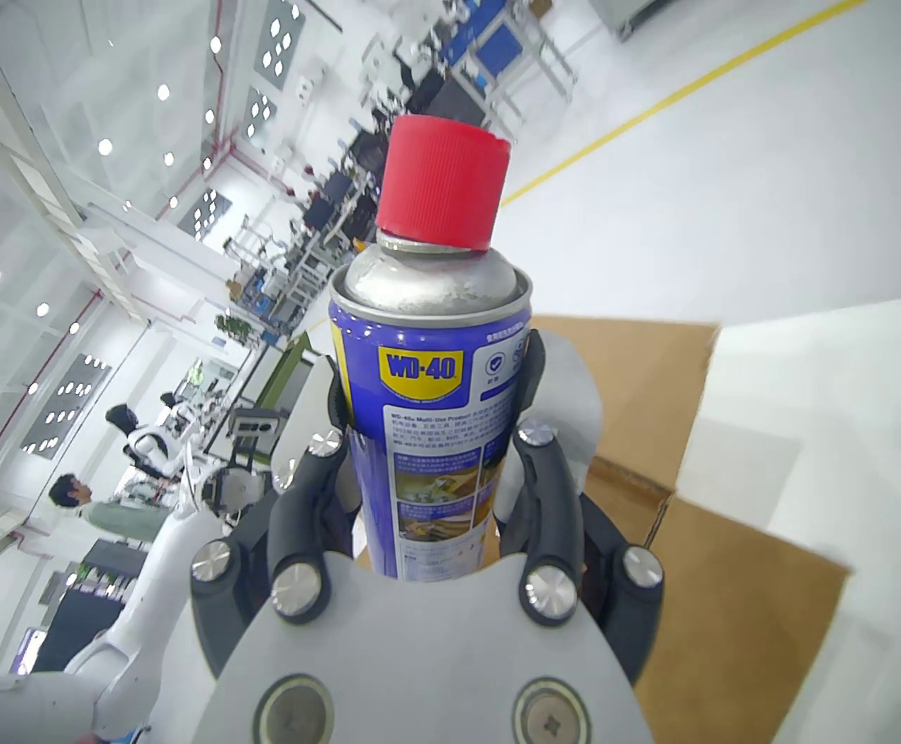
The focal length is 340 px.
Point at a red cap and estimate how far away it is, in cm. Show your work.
Position in the image: (442, 184)
Edges: (432, 242), (454, 121)
Apparent size = sqrt((454 - 432)^2 + (242 - 121)^2) = 123 px
Physical size ≈ 2.7 cm
Depth = focal length * physical size / apparent size = 340 * 2.7 / 123 = 7.5 cm
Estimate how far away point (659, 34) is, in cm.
206.9
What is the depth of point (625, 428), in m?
0.26
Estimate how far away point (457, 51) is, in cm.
285.6
